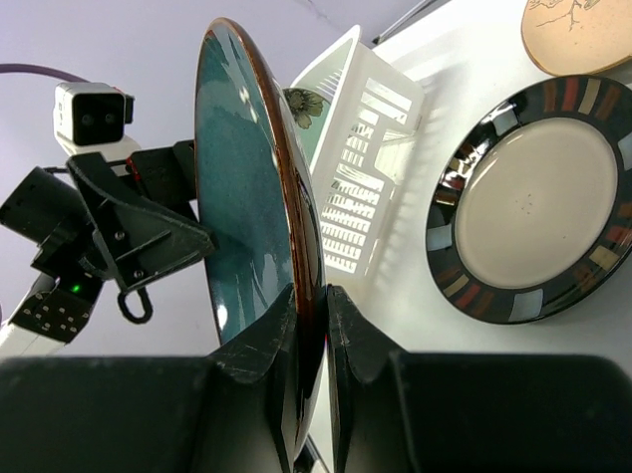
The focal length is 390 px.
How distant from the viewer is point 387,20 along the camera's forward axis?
2.575 feet

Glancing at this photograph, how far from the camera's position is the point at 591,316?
278 mm

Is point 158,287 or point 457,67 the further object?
point 158,287

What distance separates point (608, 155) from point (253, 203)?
0.270 meters

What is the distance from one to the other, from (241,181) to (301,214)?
8.8cm

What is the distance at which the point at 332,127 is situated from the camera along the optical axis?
0.493 meters

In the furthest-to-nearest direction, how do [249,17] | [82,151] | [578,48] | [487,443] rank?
[249,17] → [578,48] → [82,151] → [487,443]

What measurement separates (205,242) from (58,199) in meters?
0.170

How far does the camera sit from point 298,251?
11.7 centimetres

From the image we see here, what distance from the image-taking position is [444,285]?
1.281 ft

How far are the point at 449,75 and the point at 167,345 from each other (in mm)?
740

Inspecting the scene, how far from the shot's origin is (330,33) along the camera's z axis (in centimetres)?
85.7

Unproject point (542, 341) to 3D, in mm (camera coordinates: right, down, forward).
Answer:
(177, 82, 306)

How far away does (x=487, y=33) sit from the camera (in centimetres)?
48.7

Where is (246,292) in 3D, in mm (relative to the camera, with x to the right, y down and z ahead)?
(-38, 31, 216)

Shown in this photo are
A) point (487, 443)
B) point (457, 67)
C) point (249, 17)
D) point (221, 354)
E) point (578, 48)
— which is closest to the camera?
point (487, 443)

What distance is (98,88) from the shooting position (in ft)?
0.970

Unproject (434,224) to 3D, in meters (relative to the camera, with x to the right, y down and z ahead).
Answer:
(0.130, -0.013, 0.433)

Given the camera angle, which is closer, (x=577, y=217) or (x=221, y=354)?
(x=221, y=354)

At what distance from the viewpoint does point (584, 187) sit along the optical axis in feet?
0.993

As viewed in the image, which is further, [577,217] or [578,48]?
[578,48]

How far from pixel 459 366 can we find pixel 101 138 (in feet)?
1.096

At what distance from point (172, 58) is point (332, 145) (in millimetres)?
463
